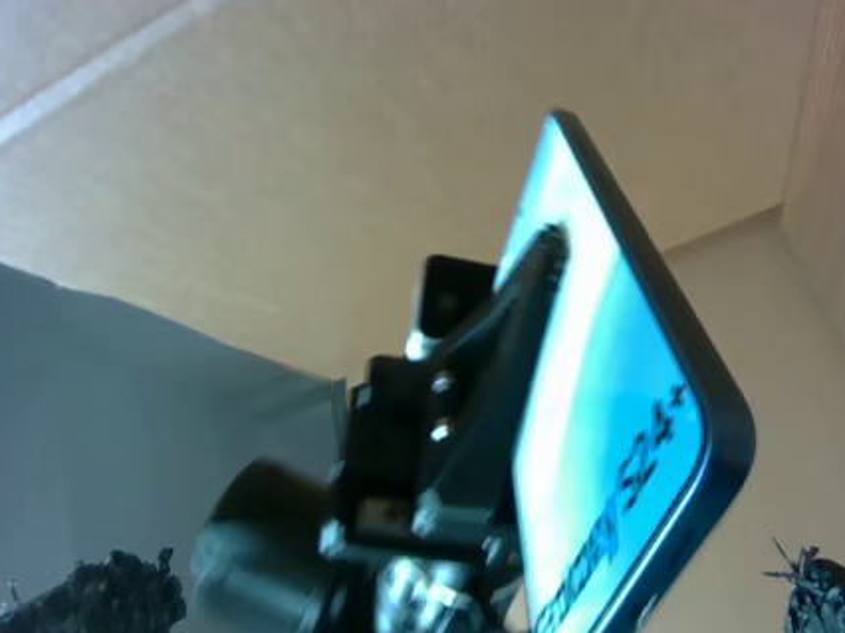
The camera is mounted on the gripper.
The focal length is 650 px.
| the phone @ [617, 397] range from camera | 11.7 centimeters |
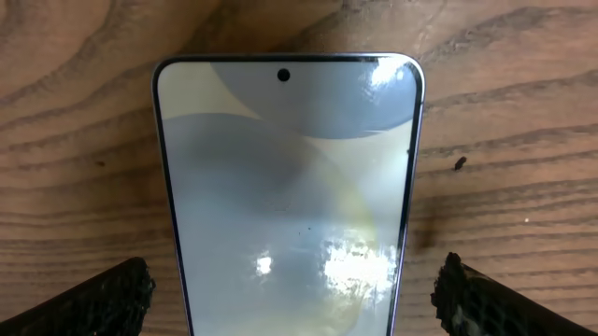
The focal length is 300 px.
| the phone @ [291, 187] range from camera | 9.2 centimeters |
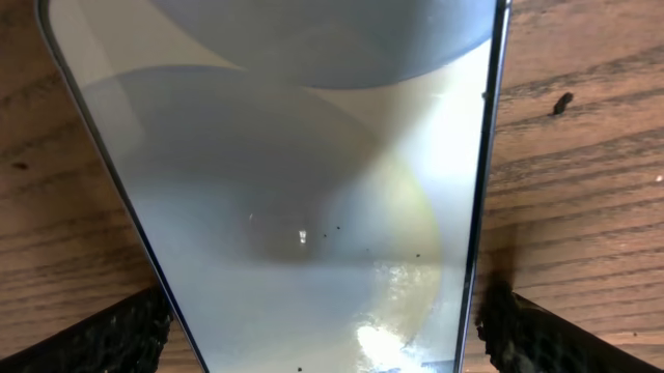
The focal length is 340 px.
| the phone @ [301, 187] range from camera | 6.9 centimeters |
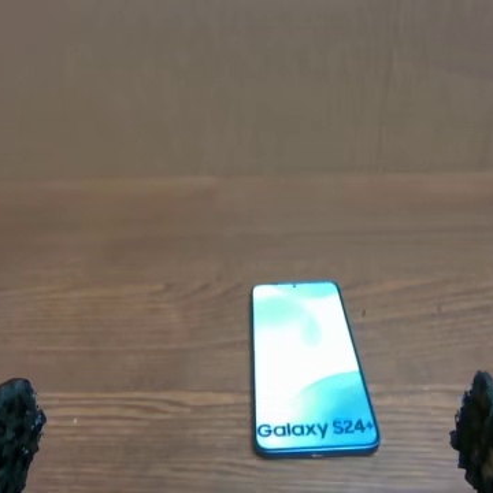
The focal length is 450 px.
| the phone @ [312, 369] range from camera | 30.5 centimeters |
